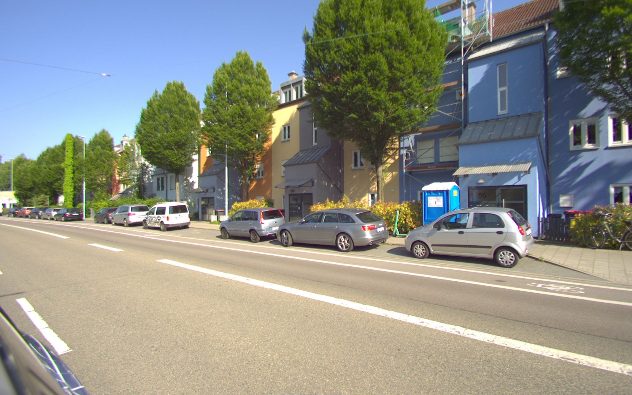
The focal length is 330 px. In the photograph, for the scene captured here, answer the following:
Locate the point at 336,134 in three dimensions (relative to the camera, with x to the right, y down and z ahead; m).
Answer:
(1.36, -3.25, 17.70)

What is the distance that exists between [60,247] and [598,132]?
24196 millimetres

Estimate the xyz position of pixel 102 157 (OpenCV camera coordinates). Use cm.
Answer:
(-2663, -488, 4198)

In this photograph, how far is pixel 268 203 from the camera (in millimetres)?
21828

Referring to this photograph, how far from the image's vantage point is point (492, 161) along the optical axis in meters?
13.5

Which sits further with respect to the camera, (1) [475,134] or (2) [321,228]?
(1) [475,134]

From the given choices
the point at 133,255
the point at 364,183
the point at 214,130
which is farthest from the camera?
the point at 214,130

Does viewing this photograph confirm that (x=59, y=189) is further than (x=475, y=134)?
Yes

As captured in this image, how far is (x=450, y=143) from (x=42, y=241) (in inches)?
781

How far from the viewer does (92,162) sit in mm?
41029

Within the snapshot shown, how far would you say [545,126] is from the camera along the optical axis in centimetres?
1439

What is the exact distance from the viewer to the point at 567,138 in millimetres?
13907

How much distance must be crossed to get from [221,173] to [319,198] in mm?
11463

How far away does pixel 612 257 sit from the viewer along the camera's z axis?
8.99 m

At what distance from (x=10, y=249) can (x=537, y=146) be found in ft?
65.3

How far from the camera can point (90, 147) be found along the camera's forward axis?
41.9m

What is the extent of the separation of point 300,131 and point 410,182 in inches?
341

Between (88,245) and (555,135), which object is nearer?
(88,245)

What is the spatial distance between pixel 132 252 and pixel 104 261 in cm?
179

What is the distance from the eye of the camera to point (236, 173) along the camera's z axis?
95.4 feet

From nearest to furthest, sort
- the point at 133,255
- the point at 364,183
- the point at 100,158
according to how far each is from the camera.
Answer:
the point at 133,255
the point at 364,183
the point at 100,158

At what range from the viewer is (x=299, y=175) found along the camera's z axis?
2105cm

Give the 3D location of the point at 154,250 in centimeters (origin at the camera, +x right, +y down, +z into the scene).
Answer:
(-542, 181, 1137)
